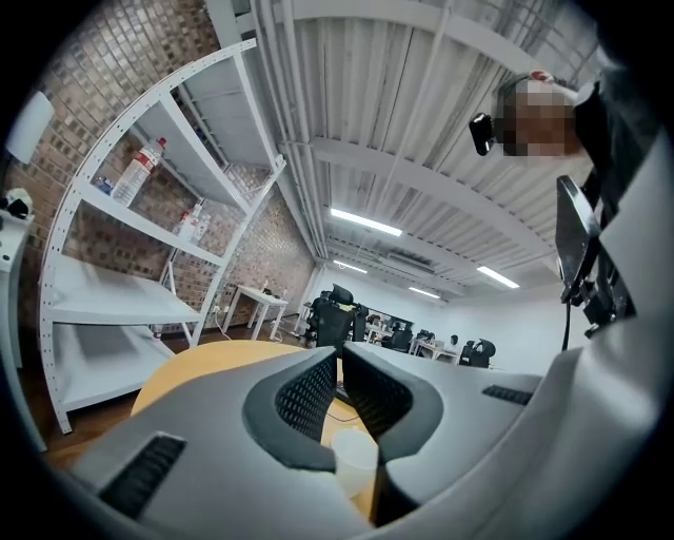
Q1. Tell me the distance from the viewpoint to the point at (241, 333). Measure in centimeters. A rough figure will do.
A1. Approximately 214 centimeters.

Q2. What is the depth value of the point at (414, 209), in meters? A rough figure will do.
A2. Approximately 2.38 meters.

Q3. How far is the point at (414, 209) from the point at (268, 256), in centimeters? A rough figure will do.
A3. Approximately 256 centimeters.

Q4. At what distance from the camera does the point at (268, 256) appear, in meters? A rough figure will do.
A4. Approximately 2.55 meters.

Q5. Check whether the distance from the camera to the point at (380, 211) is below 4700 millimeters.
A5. Yes.

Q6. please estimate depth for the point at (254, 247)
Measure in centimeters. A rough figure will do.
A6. Approximately 211 centimeters.

